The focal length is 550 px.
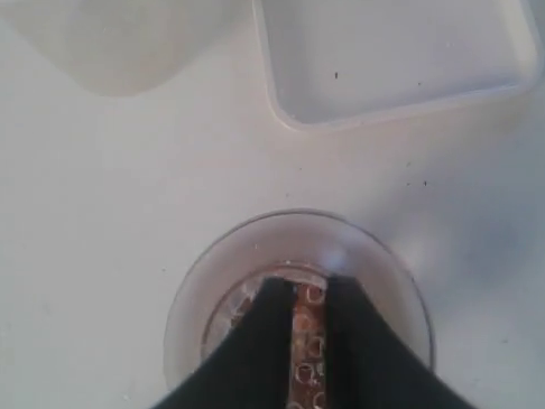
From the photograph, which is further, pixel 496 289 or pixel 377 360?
pixel 496 289

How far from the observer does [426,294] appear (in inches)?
12.43

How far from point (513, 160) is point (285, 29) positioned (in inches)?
6.57

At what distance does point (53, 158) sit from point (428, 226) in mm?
237

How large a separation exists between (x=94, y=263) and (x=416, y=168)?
20.2cm

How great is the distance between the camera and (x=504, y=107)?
0.334 m

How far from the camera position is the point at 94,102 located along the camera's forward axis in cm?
36.4

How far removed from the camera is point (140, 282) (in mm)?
335

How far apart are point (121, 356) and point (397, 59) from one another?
0.244m

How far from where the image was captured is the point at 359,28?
1.164 feet

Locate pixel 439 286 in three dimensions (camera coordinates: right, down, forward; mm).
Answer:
(95, 47, 316)

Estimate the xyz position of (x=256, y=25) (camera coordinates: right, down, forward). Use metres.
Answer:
(-0.011, -0.120, 0.362)

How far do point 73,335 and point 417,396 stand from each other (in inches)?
11.61

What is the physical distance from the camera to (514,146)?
32.8cm

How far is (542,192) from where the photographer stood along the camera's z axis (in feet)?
1.053

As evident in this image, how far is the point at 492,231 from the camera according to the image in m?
0.319

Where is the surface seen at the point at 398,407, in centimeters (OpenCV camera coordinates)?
(1.6, 2.5, 7.1)

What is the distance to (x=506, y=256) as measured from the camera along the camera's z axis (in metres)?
0.315

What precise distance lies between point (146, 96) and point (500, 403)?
0.276 meters

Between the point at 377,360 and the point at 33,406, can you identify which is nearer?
the point at 377,360

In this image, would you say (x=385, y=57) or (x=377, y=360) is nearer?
(x=377, y=360)
